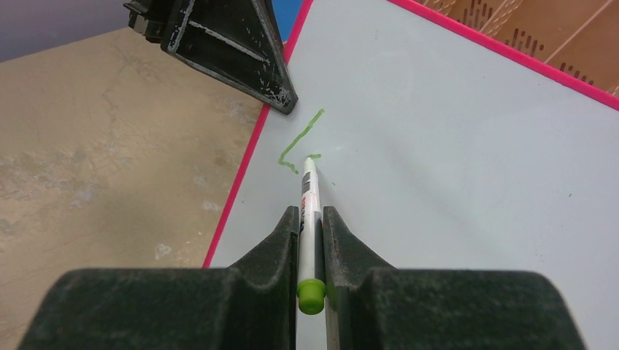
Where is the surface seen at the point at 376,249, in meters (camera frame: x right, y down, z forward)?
(0.045, 0.052, 0.236)

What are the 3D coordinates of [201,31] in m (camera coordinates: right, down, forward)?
(-0.070, -0.091, 0.193)

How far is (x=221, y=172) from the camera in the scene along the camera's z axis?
39.6 cm

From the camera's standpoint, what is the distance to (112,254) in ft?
1.065

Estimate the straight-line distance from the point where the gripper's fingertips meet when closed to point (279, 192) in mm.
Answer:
90

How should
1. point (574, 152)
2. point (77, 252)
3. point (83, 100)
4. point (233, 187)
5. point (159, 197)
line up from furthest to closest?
point (83, 100)
point (159, 197)
point (77, 252)
point (233, 187)
point (574, 152)

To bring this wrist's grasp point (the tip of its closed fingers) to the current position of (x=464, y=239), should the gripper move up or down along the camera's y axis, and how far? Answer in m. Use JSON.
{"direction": "down", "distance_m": 0.026}

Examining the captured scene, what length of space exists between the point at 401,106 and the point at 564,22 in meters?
0.380

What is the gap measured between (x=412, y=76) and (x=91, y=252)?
0.344 metres

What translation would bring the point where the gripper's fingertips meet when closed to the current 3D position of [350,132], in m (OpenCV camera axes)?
(0.025, -0.048, 0.063)

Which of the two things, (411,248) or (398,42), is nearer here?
(398,42)

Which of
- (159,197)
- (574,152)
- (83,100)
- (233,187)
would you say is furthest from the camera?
(83,100)

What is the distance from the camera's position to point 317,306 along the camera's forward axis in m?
0.099

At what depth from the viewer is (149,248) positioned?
0.335 meters

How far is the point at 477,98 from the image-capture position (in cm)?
19.3

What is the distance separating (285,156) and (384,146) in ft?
0.226

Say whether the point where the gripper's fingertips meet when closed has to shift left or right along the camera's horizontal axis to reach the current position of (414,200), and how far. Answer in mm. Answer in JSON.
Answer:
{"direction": "right", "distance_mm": 70}

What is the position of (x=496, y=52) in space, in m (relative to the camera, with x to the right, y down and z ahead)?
(0.106, -0.076, 0.185)

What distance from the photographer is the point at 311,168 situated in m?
0.205

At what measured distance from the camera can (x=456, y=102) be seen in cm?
19.6

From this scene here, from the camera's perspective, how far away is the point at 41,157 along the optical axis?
1.164ft

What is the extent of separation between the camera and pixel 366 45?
0.644 feet

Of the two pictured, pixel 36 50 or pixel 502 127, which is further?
pixel 36 50

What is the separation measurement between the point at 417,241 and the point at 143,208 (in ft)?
0.968

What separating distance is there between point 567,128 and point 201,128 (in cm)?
38.3

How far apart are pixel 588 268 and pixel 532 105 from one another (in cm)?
11.9

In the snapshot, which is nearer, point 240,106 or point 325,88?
point 325,88
